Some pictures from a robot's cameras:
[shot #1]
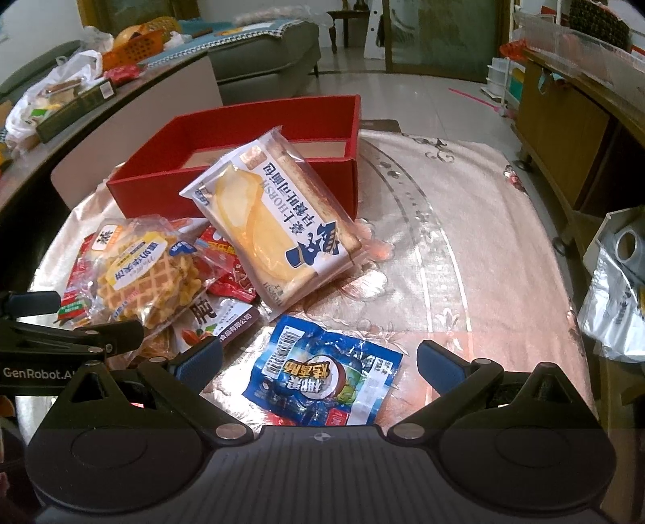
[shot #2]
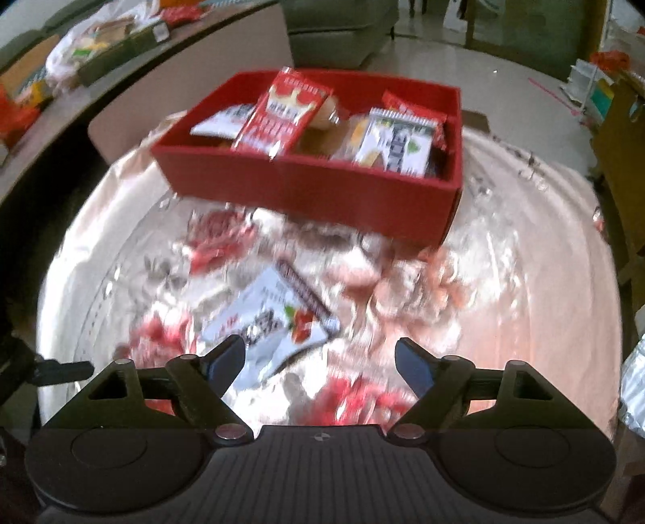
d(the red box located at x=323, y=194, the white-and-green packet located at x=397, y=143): 7cm
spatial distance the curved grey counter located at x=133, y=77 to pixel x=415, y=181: 42cm
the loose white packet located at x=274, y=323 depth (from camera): 21cm
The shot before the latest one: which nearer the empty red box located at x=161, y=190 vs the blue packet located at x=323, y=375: The blue packet
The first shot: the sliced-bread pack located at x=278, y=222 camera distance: 22cm
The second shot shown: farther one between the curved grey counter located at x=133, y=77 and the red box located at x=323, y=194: The curved grey counter
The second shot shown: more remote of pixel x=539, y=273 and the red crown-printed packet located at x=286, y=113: The red crown-printed packet located at x=286, y=113
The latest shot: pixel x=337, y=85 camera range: 31cm
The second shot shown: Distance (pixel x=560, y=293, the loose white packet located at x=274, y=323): 24cm
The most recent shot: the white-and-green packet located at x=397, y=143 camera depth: 22cm
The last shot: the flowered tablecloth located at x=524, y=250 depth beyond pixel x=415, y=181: 4cm
